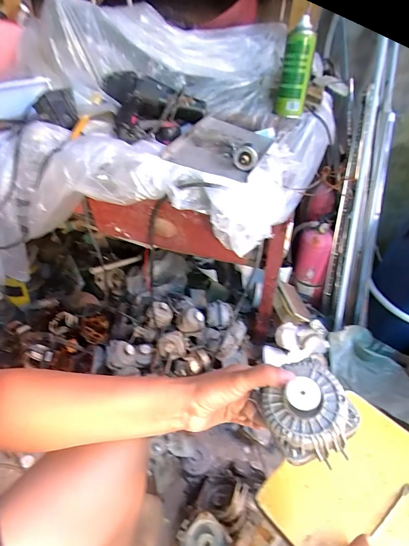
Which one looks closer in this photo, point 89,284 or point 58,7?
point 58,7

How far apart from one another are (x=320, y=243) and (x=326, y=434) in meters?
0.92

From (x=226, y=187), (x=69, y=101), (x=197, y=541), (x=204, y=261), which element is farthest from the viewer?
(x=204, y=261)

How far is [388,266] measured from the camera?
44.27 inches

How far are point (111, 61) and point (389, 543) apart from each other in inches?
39.70

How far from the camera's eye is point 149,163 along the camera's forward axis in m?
0.57

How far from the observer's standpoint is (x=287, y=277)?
1246 millimetres

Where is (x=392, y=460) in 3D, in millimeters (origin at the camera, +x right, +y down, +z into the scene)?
(252, 251, 436)

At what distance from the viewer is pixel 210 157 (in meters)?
0.62

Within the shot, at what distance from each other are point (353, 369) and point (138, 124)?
90.9 centimetres

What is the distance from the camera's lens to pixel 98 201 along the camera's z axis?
63.7cm

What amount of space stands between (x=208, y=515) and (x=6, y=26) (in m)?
1.27

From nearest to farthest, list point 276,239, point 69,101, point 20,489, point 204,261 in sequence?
point 20,489 → point 69,101 → point 276,239 → point 204,261

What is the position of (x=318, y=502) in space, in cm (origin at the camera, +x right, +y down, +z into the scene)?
(13.9, 27.9, 39.5)

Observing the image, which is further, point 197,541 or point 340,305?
point 340,305

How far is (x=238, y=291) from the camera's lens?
1.25 metres

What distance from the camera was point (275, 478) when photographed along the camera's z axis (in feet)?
1.35

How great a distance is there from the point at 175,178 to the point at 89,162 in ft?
0.53

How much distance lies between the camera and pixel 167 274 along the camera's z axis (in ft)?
4.45

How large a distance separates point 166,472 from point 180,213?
0.59 m

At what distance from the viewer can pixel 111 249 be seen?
60.58 inches

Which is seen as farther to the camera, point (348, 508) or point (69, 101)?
point (69, 101)

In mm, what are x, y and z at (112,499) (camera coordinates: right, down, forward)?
(-112, 276, 396)
